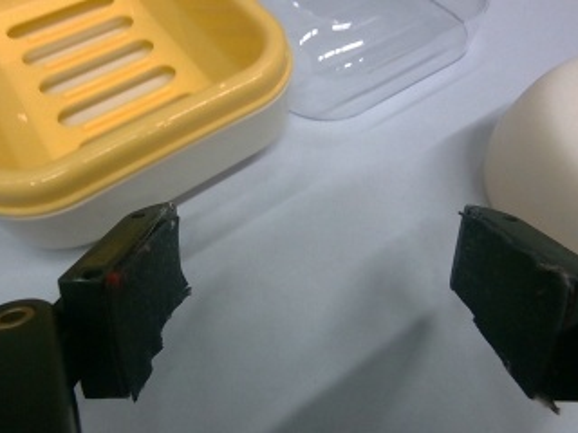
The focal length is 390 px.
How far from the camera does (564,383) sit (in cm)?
6.8

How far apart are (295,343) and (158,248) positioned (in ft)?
0.161

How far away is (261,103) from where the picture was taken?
0.107 metres

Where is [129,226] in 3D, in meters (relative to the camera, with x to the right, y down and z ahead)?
(-0.033, 0.002, 0.081)

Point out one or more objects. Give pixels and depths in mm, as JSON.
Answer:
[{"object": "yellow soap dish", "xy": [93, 100], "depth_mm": 134}]

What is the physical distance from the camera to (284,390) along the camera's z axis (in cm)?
10.1

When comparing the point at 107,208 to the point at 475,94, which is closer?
the point at 107,208

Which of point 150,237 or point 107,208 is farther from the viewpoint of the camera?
point 107,208

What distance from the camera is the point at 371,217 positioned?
12.7 centimetres

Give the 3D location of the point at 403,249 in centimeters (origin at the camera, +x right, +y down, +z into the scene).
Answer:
(3.5, 1.0, 12.1)

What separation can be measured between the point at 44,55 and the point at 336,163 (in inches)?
4.57

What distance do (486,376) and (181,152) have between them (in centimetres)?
10.0

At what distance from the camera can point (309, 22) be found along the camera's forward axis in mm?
171

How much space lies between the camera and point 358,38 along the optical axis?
16.6cm

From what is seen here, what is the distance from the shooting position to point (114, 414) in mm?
97

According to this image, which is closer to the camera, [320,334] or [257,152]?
[320,334]

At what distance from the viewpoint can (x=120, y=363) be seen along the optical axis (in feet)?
0.212

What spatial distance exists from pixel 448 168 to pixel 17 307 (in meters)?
0.128
